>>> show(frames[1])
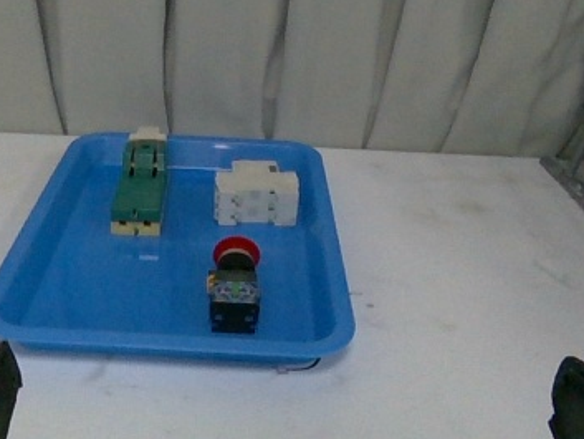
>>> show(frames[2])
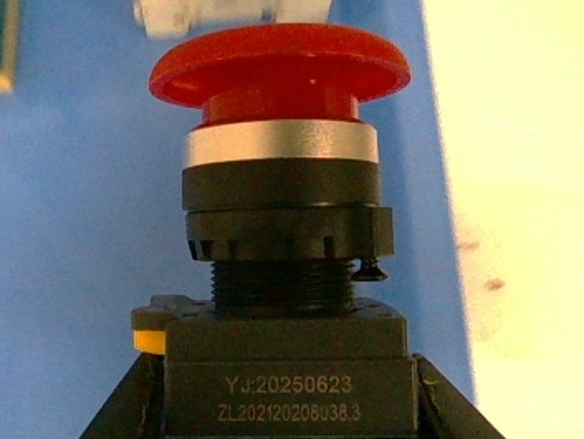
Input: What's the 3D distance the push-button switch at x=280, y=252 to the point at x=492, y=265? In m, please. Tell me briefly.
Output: About 0.181 m.
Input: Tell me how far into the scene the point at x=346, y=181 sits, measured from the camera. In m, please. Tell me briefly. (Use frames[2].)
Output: 0.086 m from the camera.
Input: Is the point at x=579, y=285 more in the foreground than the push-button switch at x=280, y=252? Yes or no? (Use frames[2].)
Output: no
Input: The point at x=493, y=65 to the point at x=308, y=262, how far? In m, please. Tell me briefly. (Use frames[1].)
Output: Approximately 0.308 m.
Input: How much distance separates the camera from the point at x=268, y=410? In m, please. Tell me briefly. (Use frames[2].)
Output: 0.079 m or so.
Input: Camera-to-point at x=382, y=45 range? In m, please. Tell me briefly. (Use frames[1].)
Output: It's roughly 0.698 m from the lens.
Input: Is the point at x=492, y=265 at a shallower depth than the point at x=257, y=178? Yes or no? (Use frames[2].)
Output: no
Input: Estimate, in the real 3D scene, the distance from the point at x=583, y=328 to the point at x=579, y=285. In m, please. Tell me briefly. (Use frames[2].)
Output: roughly 0.016 m
